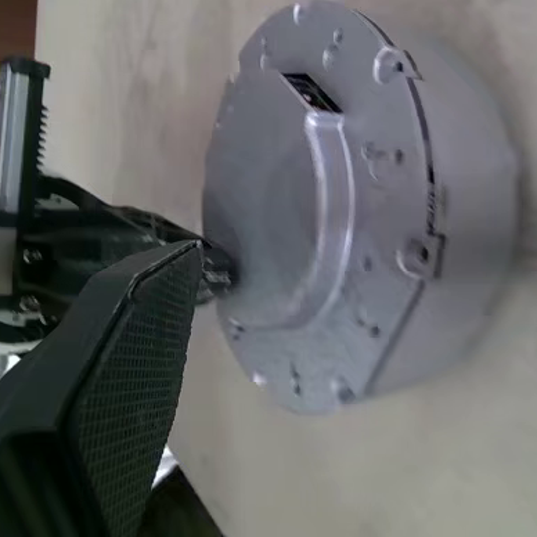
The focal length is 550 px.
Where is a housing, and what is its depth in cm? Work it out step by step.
Location: (359, 247)
Endpoints: (360, 13), (360, 399)
Apparent size = 399 - 13 = 386 px
Actual size ~ 7.8 cm
Distance = focal length * actual size / apparent size = 550 * 7.8 / 386 = 11.1 cm
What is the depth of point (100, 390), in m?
0.061
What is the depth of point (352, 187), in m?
0.111
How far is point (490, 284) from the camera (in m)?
0.111
